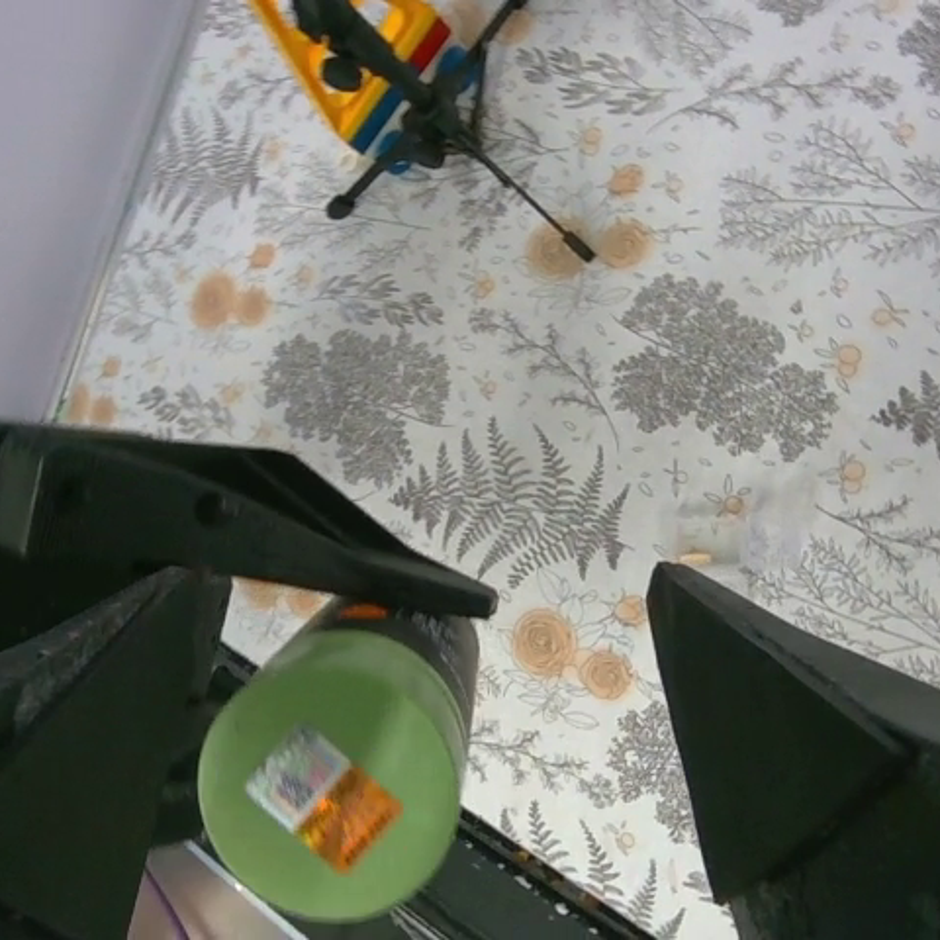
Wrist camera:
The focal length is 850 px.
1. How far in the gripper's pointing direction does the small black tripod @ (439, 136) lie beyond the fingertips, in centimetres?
39.7 cm more.
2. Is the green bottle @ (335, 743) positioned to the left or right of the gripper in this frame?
Left!
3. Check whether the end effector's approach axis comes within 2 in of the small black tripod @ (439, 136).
Nope
